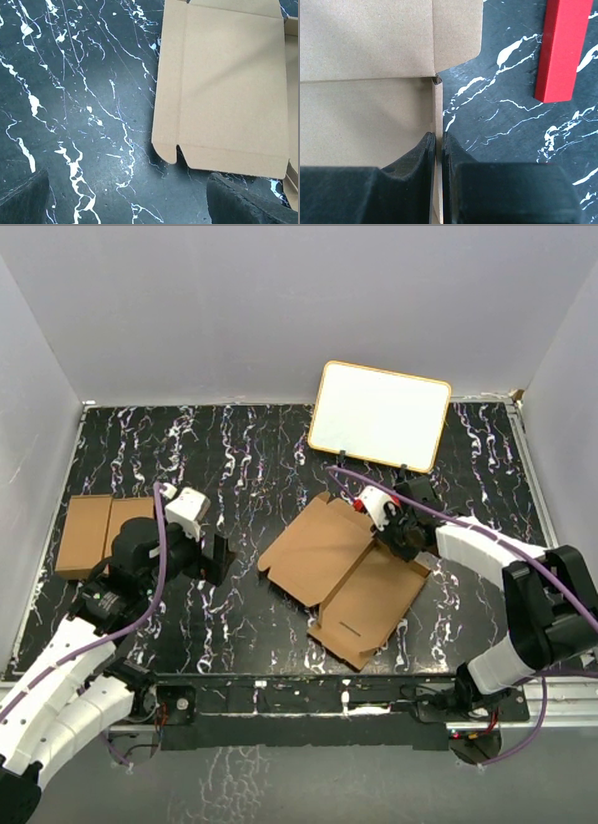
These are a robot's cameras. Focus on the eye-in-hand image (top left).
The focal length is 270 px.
(1) Quick one: lateral offset from the jaws to the box near (225, 80)?
Solution: 11.7 centimetres to the right
(2) Would the hand remain short of the box near (225, 80) following a 40 centimetres forward move along its axis? Write 1 for yes and 0 for no.
Solution: 0
